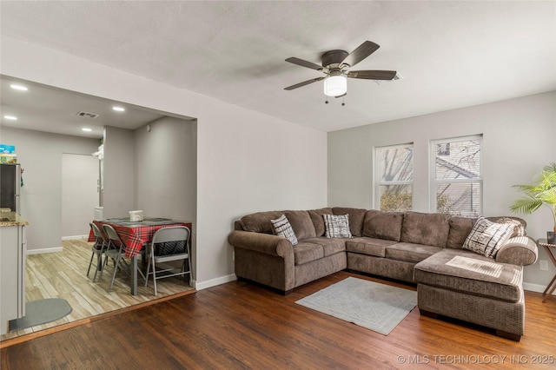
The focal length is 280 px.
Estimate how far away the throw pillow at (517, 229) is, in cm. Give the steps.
Edge pixels: (502, 217), (524, 236)
Physical span ≈ 35.4 cm
Span in pixels = √((524 - 502)² + (236 - 217)²) = 29 px
Distance from the camera = focal length · physical span / span in pixels = 280 · 35.4 / 29 = 341.8 cm
